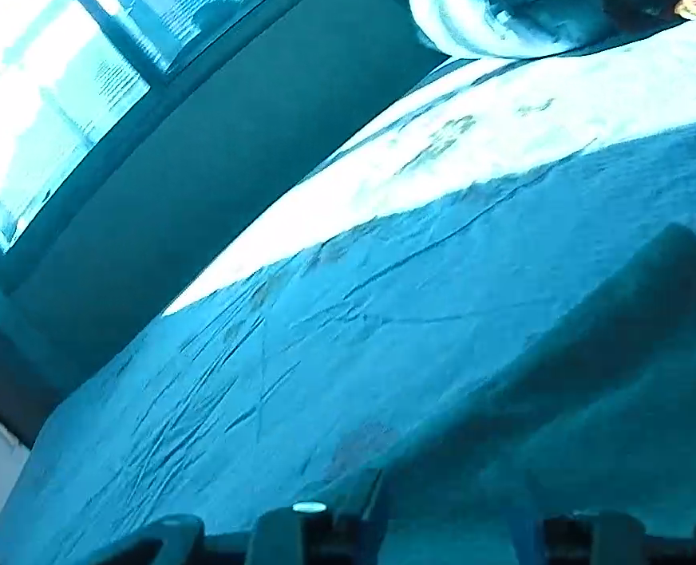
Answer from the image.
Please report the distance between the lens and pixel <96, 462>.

approx. 75.8 cm

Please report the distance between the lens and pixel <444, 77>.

approx. 111.6 cm

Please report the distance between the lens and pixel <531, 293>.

approx. 31.2 cm

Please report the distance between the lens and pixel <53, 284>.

approx. 180.0 cm

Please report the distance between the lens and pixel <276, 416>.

approx. 43.3 cm

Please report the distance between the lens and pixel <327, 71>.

approx. 170.4 cm

